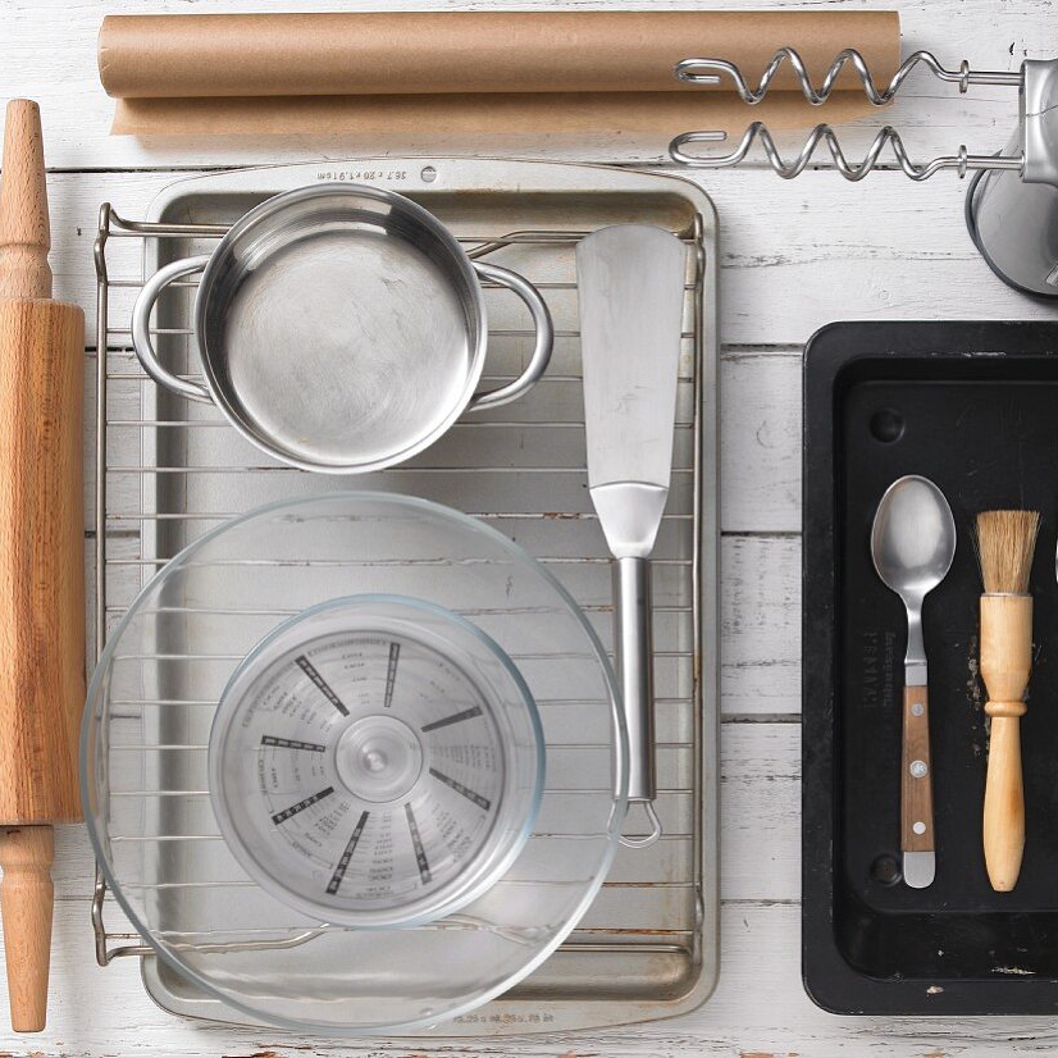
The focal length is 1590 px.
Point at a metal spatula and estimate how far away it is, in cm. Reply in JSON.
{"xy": [632, 439], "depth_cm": 73.7}
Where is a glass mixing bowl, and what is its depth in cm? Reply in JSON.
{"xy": [352, 764], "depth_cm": 71.9}
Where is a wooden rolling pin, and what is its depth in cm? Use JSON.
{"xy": [24, 564], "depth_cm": 74.7}
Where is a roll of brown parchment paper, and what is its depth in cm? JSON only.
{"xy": [465, 72], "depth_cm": 76.3}
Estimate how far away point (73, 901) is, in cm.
78.4
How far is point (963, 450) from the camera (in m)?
0.776
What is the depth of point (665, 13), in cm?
76.5
